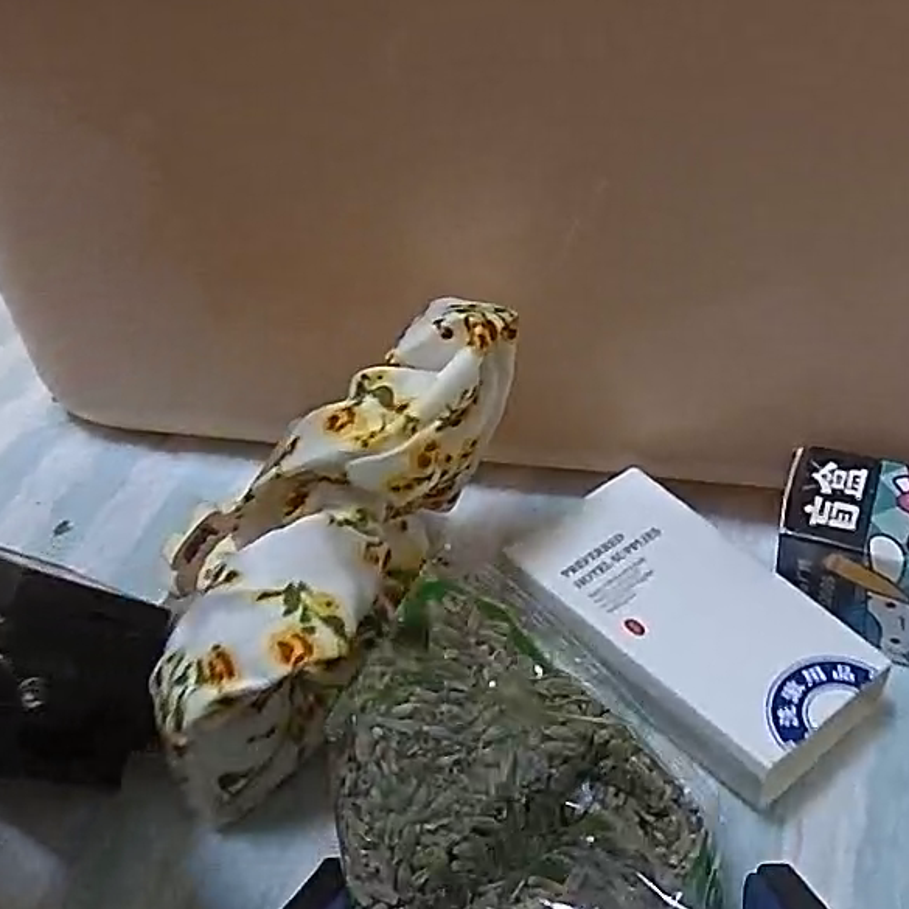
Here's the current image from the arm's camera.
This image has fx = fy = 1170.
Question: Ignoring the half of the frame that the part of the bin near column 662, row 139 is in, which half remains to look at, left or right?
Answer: Left

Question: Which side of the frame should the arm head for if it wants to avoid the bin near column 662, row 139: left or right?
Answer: Left

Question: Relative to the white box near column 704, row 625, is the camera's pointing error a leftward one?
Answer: Yes

